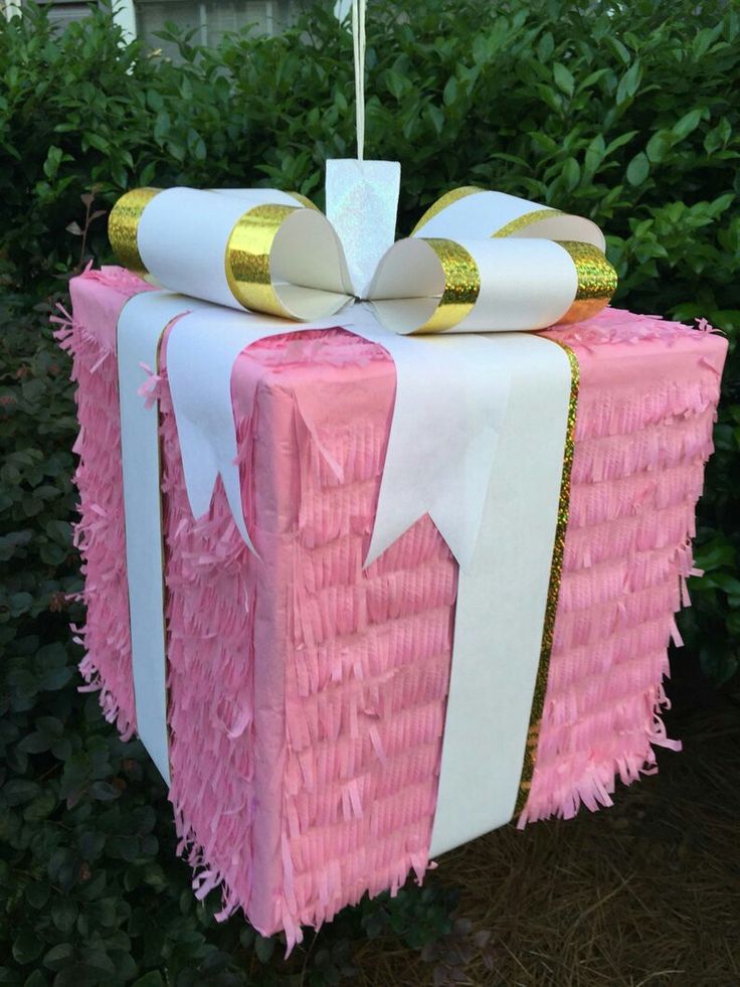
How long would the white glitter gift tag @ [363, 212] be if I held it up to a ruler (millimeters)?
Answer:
79
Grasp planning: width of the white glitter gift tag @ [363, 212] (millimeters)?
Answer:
41
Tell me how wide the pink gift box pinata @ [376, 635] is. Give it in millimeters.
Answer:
352
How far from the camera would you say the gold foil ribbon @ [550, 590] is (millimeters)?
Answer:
757
